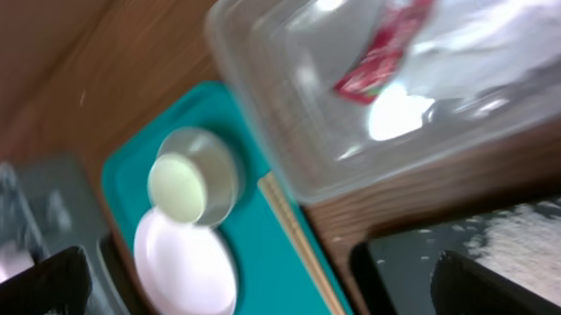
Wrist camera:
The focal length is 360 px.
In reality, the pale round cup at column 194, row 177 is 9.6 cm wide.
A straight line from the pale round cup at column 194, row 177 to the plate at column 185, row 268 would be 21.0 cm long.
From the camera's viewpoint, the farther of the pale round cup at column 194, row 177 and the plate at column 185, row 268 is the plate.
